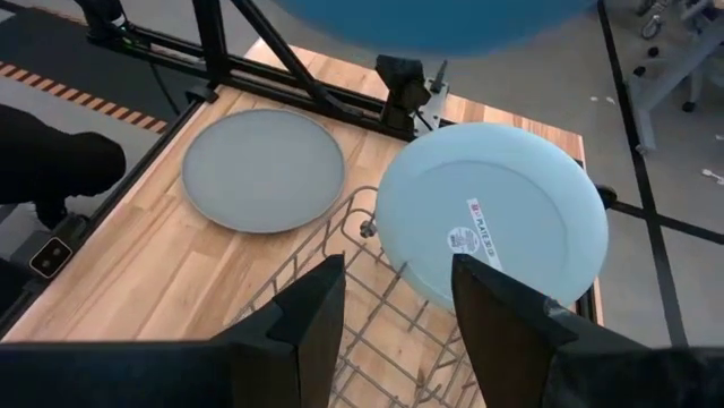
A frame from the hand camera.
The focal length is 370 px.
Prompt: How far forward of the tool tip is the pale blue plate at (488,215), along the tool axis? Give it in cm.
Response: approx. 26.6 cm

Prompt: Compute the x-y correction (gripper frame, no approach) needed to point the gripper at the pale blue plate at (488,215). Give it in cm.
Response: right: 12.1 cm, then down: 9.2 cm

